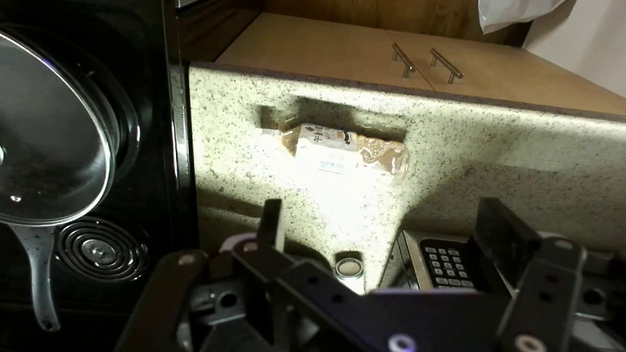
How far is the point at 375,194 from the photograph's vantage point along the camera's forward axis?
604 millimetres

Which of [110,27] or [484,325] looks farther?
[110,27]

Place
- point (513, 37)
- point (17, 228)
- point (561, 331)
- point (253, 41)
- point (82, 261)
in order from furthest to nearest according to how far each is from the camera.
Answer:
point (513, 37) > point (253, 41) > point (82, 261) > point (17, 228) > point (561, 331)

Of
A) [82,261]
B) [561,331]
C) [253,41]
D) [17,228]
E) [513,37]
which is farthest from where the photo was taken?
[513,37]

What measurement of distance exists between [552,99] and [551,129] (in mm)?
181

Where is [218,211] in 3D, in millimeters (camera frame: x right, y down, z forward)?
(-169, 60, 627)

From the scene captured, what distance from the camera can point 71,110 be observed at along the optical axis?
437mm

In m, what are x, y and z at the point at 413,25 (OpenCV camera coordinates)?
(0.341, -0.527, 1.245)

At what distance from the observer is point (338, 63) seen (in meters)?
0.718

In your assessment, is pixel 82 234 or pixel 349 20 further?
pixel 349 20

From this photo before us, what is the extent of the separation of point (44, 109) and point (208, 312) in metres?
0.456

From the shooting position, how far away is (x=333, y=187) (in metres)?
0.599

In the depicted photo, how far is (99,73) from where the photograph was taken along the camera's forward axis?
44.9 centimetres

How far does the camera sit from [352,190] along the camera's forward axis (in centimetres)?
60.2

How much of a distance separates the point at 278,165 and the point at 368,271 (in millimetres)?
286

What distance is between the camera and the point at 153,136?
50.1cm

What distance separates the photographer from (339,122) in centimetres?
54.1

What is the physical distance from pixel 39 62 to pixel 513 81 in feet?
2.659

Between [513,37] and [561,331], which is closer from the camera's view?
[561,331]

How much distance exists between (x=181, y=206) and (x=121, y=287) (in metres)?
0.201

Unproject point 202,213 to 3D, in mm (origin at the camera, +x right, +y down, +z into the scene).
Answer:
(-198, 64, 630)

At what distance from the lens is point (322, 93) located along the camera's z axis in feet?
1.700

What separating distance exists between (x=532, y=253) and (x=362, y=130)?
43.4 cm
